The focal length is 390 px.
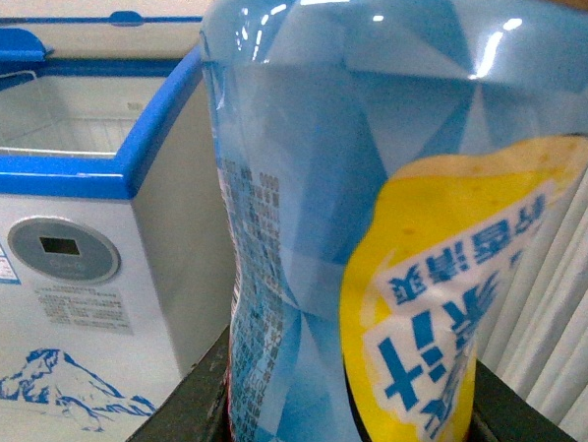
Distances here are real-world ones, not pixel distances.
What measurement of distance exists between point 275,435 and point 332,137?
47 millimetres

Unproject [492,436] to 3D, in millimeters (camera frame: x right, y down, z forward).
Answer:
(32, 34, 61)

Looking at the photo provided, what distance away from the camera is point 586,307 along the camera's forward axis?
39.3cm

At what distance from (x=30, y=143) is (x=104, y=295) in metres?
0.545

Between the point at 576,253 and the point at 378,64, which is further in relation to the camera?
the point at 576,253

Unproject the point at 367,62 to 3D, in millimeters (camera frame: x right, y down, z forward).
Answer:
(9, -20, 49)

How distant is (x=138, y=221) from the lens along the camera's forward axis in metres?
0.329

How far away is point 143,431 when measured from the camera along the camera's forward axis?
0.060m

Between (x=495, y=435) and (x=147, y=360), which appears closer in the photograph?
(x=495, y=435)

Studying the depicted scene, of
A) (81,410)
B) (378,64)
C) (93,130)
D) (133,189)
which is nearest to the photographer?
(378,64)

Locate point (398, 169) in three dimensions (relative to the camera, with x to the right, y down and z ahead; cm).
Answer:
(1.4, -0.7, 5.3)

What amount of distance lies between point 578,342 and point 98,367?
1.693 feet

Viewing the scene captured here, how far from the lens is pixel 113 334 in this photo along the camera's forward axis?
401 mm

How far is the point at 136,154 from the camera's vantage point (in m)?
0.327

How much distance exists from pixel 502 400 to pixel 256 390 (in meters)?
0.043

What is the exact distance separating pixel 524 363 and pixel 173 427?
528 mm

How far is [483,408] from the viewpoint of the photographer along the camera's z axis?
0.213 ft

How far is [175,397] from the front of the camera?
66 mm

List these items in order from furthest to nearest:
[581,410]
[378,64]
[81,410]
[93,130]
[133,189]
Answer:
[93,130], [81,410], [581,410], [133,189], [378,64]

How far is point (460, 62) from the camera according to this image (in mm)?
48

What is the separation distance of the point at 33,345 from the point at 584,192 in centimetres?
61.3

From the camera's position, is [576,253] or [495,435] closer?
[495,435]

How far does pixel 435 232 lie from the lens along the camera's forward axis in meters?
0.055
